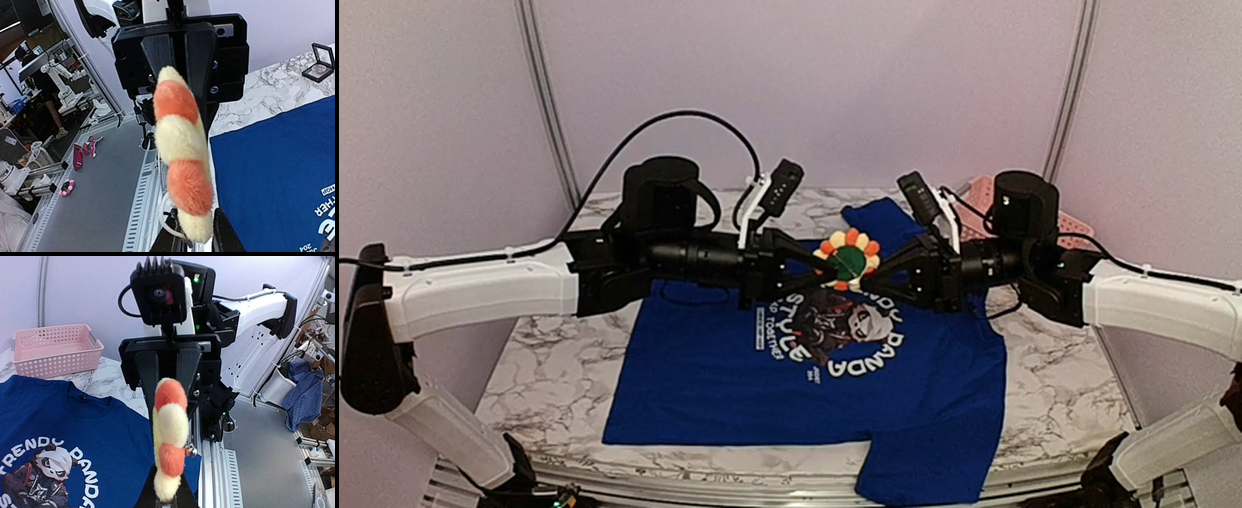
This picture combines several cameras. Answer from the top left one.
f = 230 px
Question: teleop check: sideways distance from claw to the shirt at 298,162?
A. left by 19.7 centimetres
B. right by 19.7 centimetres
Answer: B. right by 19.7 centimetres

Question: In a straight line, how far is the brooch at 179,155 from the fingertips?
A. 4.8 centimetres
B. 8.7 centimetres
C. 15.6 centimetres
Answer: A. 4.8 centimetres

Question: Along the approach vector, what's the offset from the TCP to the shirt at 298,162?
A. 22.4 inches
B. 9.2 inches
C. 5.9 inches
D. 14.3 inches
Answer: B. 9.2 inches

